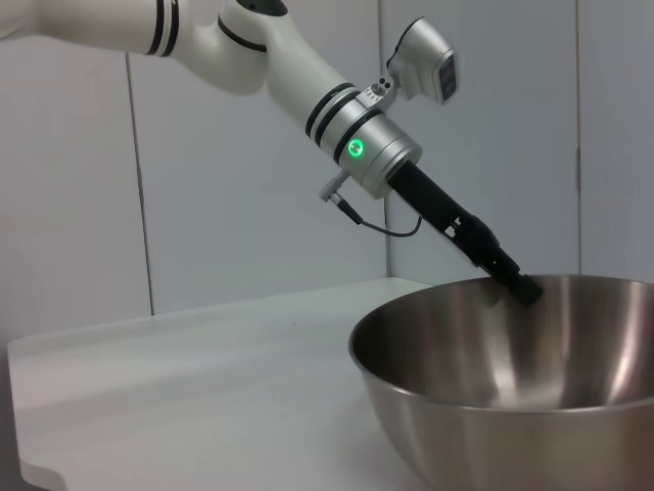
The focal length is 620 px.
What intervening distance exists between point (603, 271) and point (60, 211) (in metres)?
0.689

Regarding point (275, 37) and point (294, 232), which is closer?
point (275, 37)

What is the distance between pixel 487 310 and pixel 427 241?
0.505 metres

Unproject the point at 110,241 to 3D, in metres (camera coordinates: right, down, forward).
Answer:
(-0.313, -0.007, 0.872)

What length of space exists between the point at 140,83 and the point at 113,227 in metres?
0.204

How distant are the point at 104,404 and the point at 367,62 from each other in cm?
71.2

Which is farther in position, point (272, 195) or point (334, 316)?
point (272, 195)

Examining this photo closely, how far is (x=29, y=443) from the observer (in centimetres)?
50.3

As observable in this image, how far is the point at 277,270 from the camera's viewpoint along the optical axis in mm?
1007

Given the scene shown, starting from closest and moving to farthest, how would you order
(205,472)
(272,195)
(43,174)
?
(205,472) → (43,174) → (272,195)

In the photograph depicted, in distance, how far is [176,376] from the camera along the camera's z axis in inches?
25.17

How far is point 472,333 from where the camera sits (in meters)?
0.499

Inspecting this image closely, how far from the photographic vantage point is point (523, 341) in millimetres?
488

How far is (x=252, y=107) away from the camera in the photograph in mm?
955

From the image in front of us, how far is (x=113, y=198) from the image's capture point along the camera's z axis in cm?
86.8

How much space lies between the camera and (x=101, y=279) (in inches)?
34.39

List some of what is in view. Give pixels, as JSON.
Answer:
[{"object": "bowl", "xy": [511, 380]}]

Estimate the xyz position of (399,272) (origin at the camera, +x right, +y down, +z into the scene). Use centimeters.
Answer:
(11.6, 4.6, 109.9)
